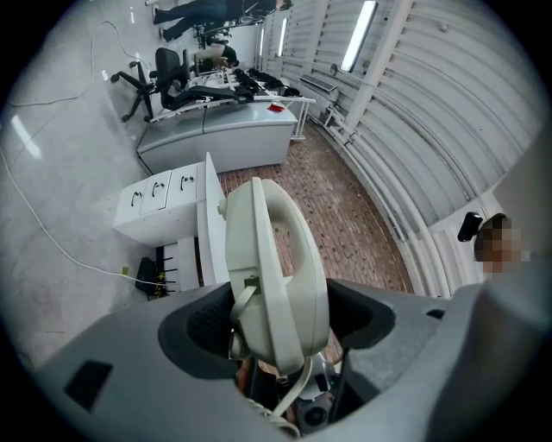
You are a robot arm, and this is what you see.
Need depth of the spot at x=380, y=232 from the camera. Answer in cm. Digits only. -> 131
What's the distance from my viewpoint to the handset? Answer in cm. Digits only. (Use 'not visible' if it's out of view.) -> 9
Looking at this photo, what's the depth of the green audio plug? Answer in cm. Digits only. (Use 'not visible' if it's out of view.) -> not visible
